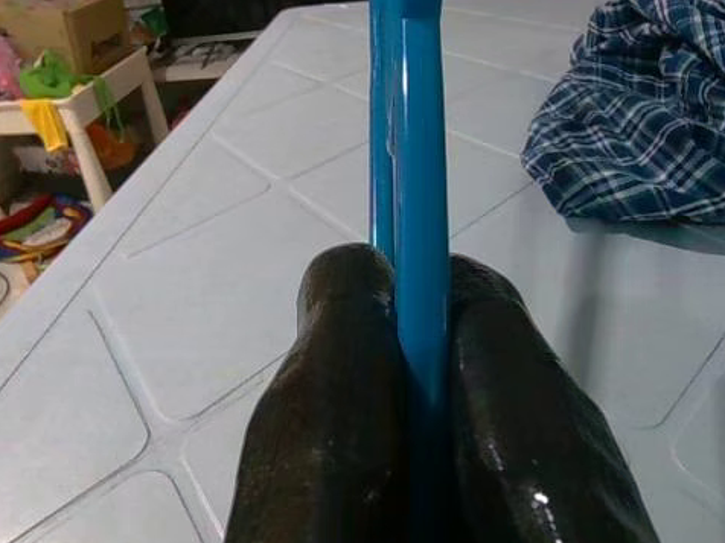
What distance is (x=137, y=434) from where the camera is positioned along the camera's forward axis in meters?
0.20

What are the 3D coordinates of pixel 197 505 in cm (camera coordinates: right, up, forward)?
(-4.6, -6.6, 17.7)

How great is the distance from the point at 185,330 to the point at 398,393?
19.2cm

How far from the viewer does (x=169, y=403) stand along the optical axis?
0.21 meters

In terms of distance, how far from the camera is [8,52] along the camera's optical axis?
1.59 metres

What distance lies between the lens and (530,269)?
0.831 feet

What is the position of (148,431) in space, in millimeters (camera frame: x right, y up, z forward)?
(-69, -51, 202)

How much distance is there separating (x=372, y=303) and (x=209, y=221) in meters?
0.25

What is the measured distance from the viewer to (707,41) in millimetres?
283

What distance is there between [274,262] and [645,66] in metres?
0.23

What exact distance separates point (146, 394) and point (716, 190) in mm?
229

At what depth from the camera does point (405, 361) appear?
6.8 cm

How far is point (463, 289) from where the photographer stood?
75mm

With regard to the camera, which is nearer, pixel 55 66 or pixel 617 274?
pixel 617 274

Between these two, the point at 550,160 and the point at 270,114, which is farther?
the point at 270,114

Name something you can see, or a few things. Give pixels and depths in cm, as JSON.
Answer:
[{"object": "blue bar", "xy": [407, 104], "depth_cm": 7.5}]

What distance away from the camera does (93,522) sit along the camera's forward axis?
6.94 inches

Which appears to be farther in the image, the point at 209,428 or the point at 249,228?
the point at 249,228
